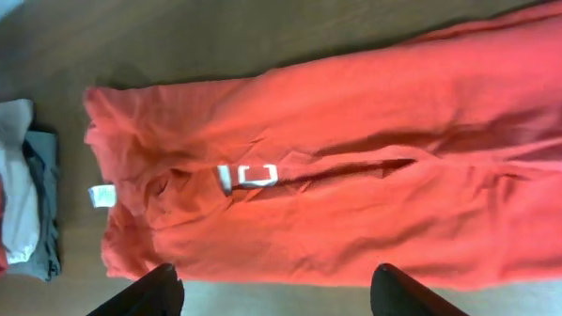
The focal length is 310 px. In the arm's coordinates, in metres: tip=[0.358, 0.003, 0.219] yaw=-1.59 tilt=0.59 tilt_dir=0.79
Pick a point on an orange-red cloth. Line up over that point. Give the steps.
Orange-red cloth: pixel (415, 133)
Going straight down, the gripper lands at: (376, 197)
Error right in the picture ≈ 0.034 m
Error up in the picture ≈ 0.061 m
Picture right, in the arm's axes = (cos(yaw), sin(yaw)) = (cos(-1.59), sin(-1.59)) = (-0.019, -1.000)
Picture up, in the arm's axes = (-sin(yaw), cos(yaw)) = (1.000, -0.019)
Move = error right · picture right + error up · picture up = 0.034 · (-0.019, -1.000) + 0.061 · (1.000, -0.019) = (0.060, -0.035) m
Target = tip + move = (0.358, 0.003) + (0.060, -0.035) = (0.418, -0.032) m
Distance to move = √(0.060² + (-0.035)²) = 0.069 m
Lined up before moving (within 0.02 m)? 0.069 ≥ 0.02, so no
